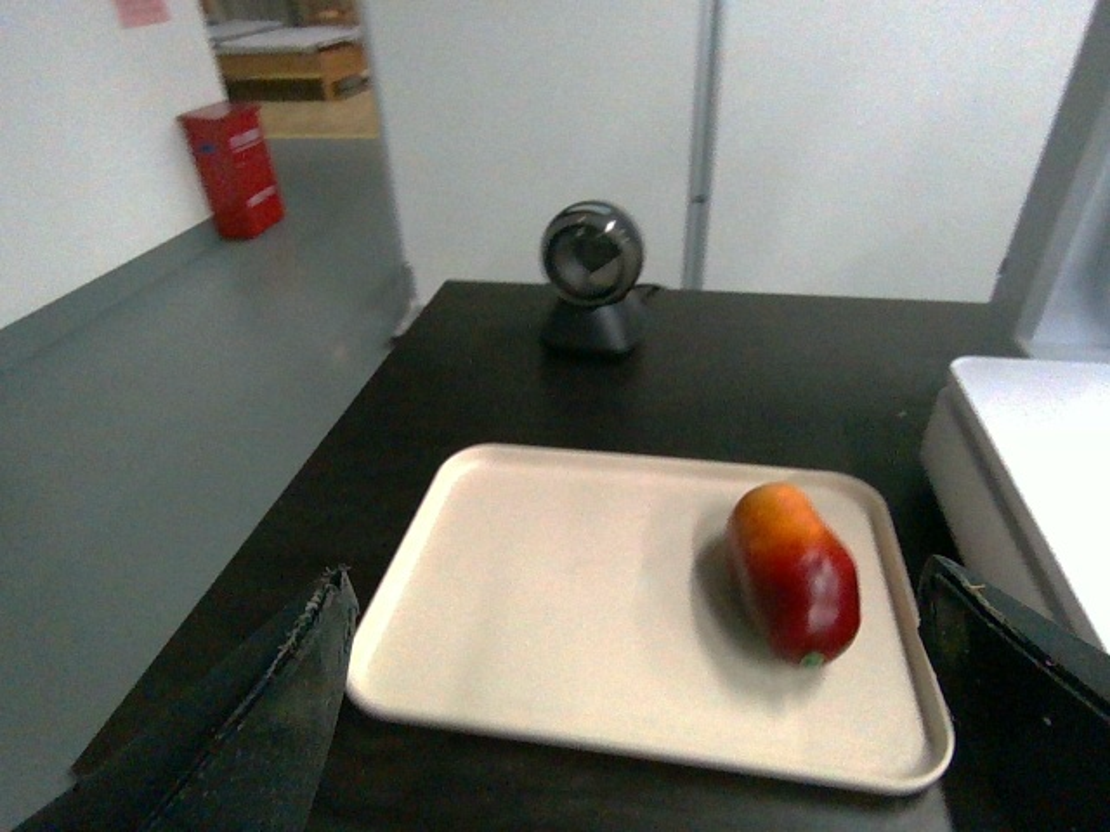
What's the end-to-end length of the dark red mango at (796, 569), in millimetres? Looks like 106 millimetres.
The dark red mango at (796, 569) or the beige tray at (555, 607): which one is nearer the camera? It's the dark red mango.
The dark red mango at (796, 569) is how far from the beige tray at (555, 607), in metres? That's roughly 0.140 metres.
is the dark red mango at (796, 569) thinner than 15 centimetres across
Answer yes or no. Yes.
